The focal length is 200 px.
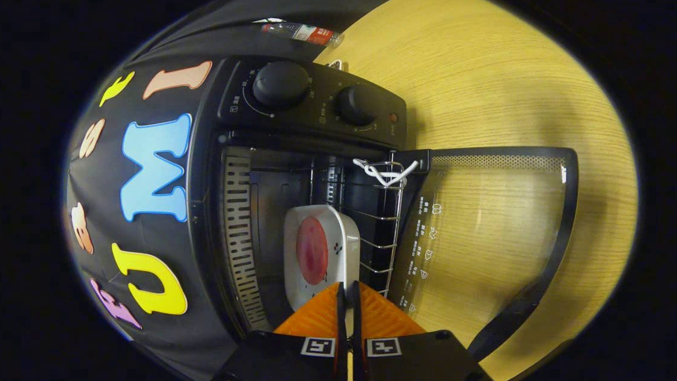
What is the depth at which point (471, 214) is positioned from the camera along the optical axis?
12.7 cm

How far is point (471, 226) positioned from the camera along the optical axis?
0.413ft

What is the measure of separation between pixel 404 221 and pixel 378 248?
1.37 inches

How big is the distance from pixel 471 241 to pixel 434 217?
4.2 cm

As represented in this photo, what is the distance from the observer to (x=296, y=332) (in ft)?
0.226

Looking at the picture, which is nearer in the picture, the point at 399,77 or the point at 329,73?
the point at 329,73

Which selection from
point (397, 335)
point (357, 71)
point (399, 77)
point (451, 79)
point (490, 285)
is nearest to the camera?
point (397, 335)

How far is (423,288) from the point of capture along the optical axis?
6.19 inches

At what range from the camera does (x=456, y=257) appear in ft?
0.439

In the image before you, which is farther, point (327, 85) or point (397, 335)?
point (327, 85)

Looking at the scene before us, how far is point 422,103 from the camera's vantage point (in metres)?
0.165

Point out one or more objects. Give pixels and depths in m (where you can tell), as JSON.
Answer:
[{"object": "open toaster oven", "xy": [234, 164]}, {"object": "door", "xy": [504, 224], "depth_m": 0.102}]

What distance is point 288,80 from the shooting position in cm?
10.0

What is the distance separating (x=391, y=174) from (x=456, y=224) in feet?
0.244

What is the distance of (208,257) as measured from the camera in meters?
0.100

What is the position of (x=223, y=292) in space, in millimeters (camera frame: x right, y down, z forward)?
(-86, 81, 107)

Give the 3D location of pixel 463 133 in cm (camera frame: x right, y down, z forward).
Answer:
(10.1, -5.7, 13.2)

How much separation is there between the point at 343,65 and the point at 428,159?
30.1cm
